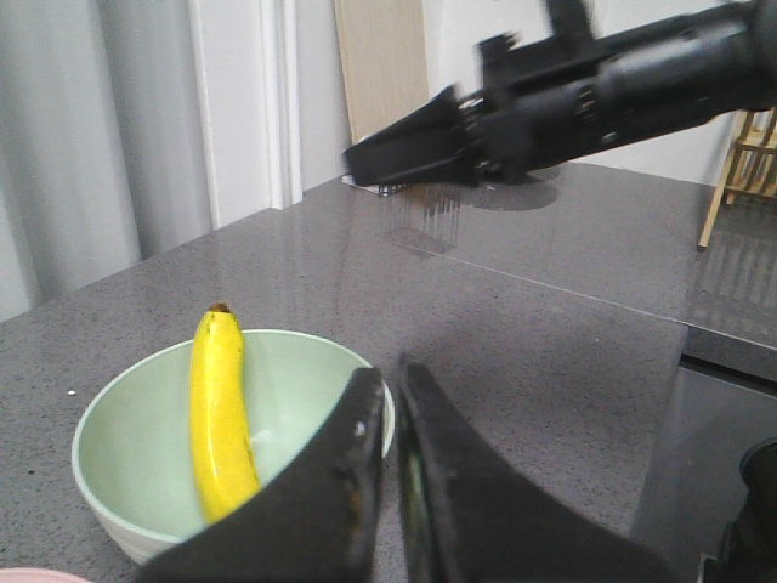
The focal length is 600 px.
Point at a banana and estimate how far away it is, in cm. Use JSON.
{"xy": [222, 456], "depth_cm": 38.9}
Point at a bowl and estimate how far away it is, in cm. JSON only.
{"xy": [134, 474], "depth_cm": 39.6}
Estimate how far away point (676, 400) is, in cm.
70.7
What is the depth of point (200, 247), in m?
0.802
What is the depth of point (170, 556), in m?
0.054
